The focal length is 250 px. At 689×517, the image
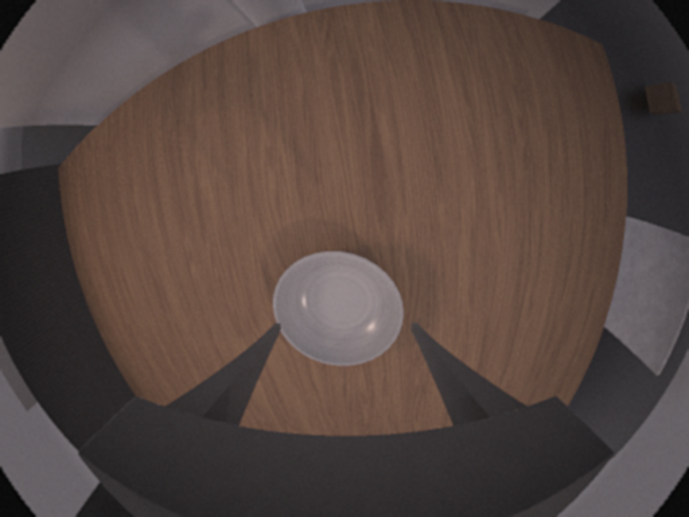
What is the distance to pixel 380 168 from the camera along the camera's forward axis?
253 millimetres

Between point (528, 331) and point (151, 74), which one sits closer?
point (528, 331)

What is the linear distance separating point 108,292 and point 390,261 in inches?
23.50

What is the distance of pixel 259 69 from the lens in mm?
228

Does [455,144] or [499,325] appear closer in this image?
[455,144]

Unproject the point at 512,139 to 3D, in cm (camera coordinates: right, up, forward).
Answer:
(19.3, 13.7, 22.0)

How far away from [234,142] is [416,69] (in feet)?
0.74

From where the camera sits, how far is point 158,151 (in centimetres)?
27.2

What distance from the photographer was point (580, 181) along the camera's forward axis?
215 millimetres

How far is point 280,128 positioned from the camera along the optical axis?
25.0 cm

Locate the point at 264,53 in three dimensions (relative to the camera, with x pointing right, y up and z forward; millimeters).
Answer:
(-97, 250, 221)

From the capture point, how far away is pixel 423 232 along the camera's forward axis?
0.27 meters

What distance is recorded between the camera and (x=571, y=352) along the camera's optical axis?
11.40 inches

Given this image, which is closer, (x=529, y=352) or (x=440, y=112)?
(x=440, y=112)

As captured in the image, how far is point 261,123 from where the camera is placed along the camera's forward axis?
0.25m

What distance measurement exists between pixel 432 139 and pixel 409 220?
0.09 metres

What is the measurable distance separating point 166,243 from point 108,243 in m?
0.20
